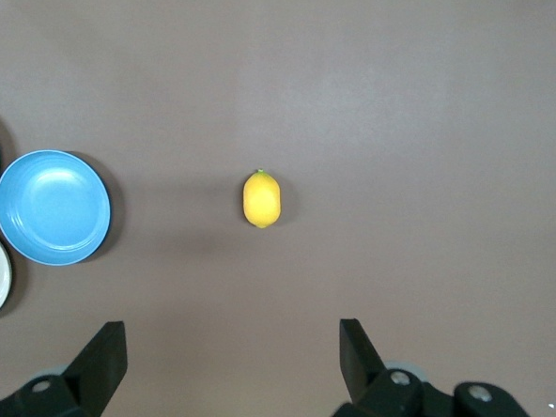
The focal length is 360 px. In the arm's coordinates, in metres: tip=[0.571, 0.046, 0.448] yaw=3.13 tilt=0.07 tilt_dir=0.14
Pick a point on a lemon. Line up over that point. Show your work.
Lemon: pixel (260, 191)
Where the gripper would land: (264, 200)
Offset right in the picture ≈ -0.006 m
Offset up in the picture ≈ 0.014 m
Picture right, in the arm's axes = (cos(yaw), sin(yaw)) = (cos(3.13), sin(3.13)) = (-1.000, 0.012)
Picture up, in the arm's axes = (-sin(yaw), cos(yaw)) = (-0.012, -1.000)
Move = offset right × picture right + offset up × picture up = -0.006 × (-1.000, 0.012) + 0.014 × (-0.012, -1.000) = (0.006, -0.014) m
Target = tip + move = (0.571, 0.046) + (0.006, -0.014) = (0.577, 0.032) m
Distance to move = √(0.006² + (-0.014)²) = 0.015 m
Lined up before moving (within 0.02 m)? 0.015 < 0.02, so yes
